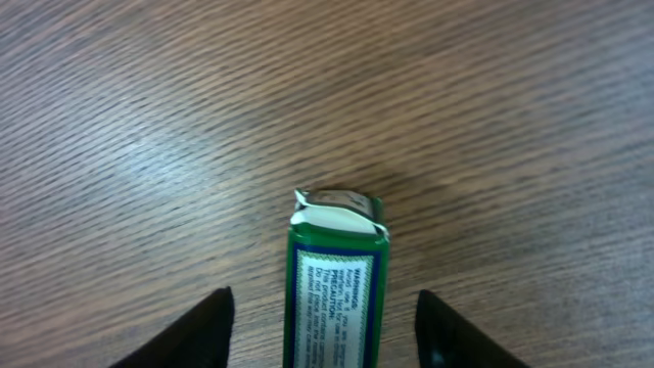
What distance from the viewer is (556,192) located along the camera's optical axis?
10.1 cm

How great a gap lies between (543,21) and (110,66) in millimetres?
138

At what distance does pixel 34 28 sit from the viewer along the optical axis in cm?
11.4

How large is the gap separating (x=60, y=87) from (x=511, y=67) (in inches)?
5.93

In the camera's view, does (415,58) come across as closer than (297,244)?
No

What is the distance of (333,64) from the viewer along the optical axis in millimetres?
104

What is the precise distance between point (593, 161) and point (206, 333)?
0.385ft

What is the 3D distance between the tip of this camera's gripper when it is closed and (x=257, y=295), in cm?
3.6

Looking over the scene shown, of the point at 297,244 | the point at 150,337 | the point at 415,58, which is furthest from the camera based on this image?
the point at 150,337

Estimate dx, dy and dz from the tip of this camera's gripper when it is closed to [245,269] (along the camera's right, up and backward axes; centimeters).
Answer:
(-2.8, 0.4, -2.4)

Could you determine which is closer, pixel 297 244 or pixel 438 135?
pixel 297 244

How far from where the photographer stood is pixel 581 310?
0.348 ft

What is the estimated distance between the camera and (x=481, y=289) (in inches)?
4.30

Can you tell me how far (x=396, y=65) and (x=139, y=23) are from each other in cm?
8.6

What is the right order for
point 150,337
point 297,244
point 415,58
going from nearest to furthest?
point 297,244
point 415,58
point 150,337

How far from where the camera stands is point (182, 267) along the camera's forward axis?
0.122m

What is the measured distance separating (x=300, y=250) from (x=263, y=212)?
0.143ft

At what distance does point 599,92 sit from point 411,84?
5.4 centimetres

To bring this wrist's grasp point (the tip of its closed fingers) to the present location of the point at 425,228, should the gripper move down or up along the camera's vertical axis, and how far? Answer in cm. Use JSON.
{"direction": "up", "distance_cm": 2.0}

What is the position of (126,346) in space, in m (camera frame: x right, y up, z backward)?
(-0.079, -0.065, -0.131)

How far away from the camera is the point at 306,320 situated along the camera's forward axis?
0.252ft

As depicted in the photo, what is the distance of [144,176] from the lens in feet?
0.388

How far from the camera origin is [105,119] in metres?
0.117

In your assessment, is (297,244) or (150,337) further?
(150,337)

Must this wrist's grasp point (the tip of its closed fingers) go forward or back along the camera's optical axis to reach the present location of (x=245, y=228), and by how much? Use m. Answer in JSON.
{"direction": "forward", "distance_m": 0.022}

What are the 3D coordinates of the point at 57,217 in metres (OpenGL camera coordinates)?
(-0.102, -0.013, -0.126)

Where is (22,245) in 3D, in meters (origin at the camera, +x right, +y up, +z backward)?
(-0.119, -0.025, -0.130)
